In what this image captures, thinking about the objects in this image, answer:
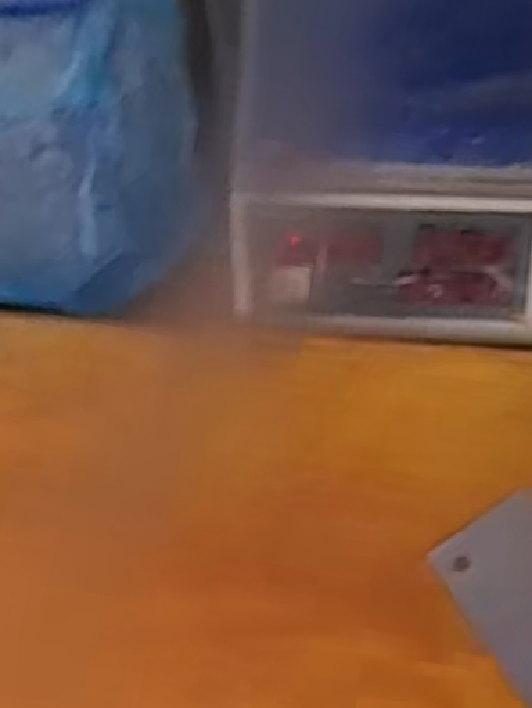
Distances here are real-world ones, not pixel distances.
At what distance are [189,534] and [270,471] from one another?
0.065 m

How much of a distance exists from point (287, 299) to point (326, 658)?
23.4cm

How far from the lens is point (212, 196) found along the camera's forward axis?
65.8cm

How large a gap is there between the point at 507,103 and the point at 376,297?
15.1cm

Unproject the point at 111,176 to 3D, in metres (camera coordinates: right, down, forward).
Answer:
(-0.095, -0.110, 0.625)

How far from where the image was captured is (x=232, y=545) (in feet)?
2.056

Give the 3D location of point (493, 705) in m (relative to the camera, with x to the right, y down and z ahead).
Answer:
(0.137, 0.212, 0.577)

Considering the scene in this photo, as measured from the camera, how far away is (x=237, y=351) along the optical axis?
0.661 meters

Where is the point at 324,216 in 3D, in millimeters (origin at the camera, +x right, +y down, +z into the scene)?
(39, -89, 642)

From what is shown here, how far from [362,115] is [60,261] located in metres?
0.213

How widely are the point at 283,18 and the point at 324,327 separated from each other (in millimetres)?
204

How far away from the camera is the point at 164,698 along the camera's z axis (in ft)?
1.995

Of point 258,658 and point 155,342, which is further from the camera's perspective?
point 155,342

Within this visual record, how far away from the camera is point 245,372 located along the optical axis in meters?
0.654

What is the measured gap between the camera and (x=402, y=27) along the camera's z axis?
0.635 metres

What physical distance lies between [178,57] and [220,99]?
0.120 ft

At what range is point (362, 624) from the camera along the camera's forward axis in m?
0.604

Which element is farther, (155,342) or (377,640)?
(155,342)

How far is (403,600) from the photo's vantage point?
0.605 m

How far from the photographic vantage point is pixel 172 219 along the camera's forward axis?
65.6 centimetres
